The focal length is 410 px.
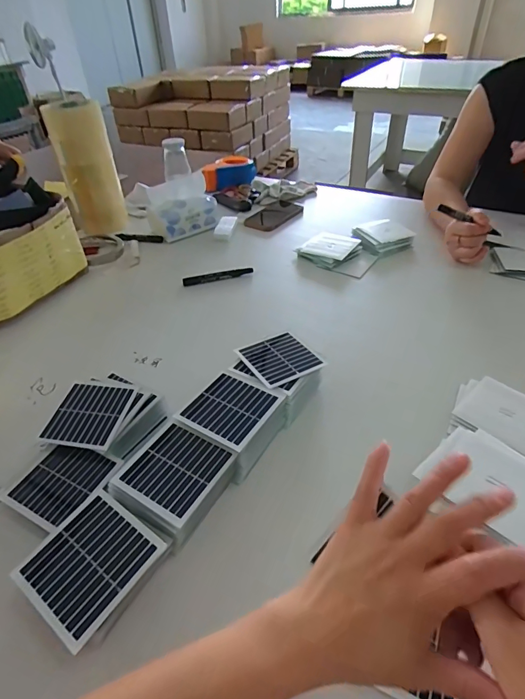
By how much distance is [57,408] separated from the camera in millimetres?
475

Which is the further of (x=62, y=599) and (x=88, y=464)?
(x=88, y=464)

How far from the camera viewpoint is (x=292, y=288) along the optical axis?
2.449ft

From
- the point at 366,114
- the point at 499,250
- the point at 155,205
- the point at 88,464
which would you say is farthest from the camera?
the point at 366,114

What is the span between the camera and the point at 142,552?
33.4 cm

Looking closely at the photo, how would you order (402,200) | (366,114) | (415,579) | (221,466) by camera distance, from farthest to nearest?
(366,114) → (402,200) → (221,466) → (415,579)

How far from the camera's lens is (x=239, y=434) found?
16.58 inches

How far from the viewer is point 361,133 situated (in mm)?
2367

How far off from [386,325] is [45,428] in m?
0.526

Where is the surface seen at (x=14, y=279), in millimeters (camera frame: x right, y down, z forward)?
(-393, -112, 645)

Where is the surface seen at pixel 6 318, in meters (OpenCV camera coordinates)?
(-0.414, -0.050, 0.660)

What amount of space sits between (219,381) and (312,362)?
11.9 centimetres

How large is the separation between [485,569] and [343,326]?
0.494 metres

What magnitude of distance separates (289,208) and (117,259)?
0.438m

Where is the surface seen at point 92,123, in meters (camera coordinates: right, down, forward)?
(-0.340, -0.452, 0.815)

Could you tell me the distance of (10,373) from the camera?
58.9 cm

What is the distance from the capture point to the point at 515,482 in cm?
38.3

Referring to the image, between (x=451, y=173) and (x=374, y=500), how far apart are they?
911 mm

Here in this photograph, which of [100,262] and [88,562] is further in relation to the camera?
[100,262]

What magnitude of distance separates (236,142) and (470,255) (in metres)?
2.243

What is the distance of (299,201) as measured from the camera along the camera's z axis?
1033 mm

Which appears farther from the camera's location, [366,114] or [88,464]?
[366,114]

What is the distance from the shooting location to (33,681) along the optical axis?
330mm
